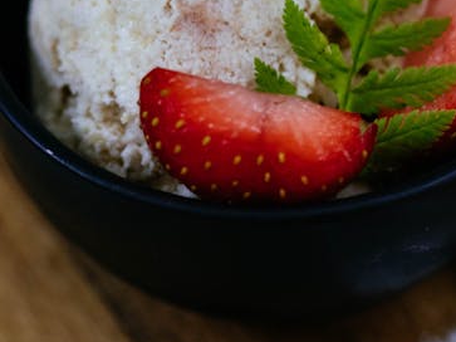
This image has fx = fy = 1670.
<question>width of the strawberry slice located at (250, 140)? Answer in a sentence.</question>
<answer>The true width of the strawberry slice located at (250, 140) is 18 millimeters.</answer>
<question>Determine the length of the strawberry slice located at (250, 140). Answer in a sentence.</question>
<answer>Taking its longest dimension, the strawberry slice located at (250, 140) measures about 37 millimeters.</answer>
